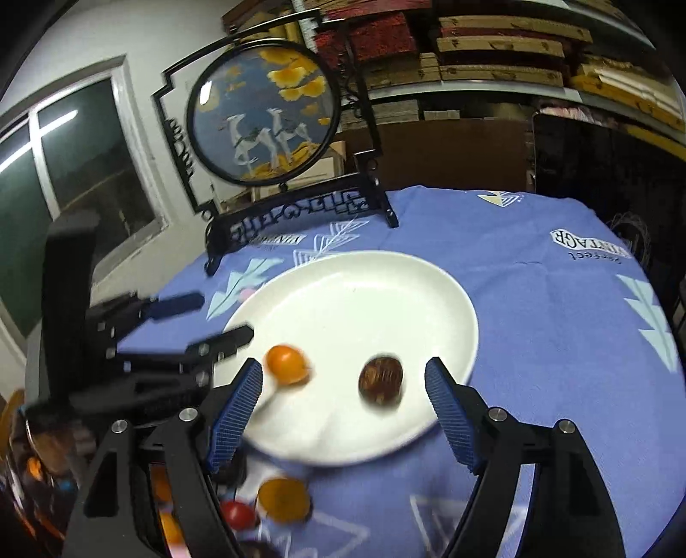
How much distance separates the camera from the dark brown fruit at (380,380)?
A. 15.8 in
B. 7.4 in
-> B
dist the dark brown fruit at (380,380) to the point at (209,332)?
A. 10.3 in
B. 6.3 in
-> A
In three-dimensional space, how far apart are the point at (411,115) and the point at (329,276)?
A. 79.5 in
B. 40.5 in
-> B
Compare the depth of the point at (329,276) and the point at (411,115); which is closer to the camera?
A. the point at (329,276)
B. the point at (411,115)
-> A
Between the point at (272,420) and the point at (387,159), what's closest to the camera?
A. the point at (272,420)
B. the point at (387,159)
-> A
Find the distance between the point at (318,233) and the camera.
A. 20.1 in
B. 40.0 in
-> A
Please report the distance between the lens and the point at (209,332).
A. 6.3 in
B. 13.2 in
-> B
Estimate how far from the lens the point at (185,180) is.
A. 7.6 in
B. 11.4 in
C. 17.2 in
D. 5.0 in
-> C
